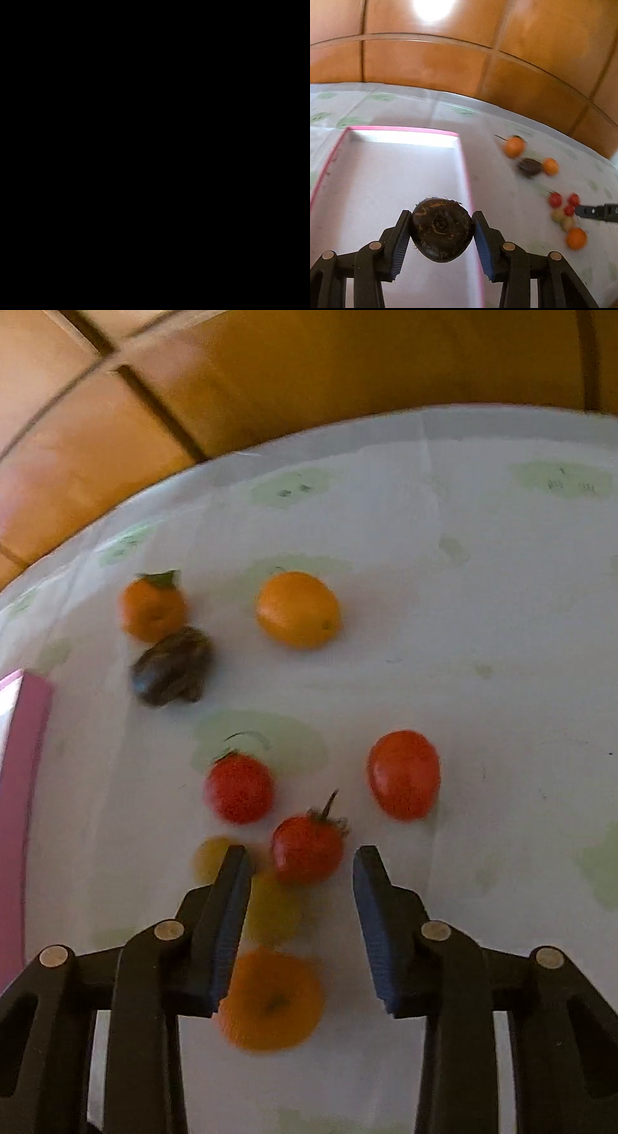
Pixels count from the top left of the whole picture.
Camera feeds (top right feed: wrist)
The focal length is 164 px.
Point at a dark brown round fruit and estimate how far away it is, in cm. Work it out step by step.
Position in the image: (442, 232)
Endpoints: (411, 231), (473, 229)
Size in the image = √((473 − 411)² + (231 − 229)²) = 62 px
Actual size ≈ 3.9 cm
Distance from the camera = focal length × actual size / size in the image = 164 × 3.9 / 62 = 10.3 cm
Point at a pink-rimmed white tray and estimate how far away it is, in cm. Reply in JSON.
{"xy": [399, 131], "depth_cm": 24.3}
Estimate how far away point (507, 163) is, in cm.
28.4
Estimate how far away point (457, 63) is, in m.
0.38
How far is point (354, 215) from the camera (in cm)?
17.2
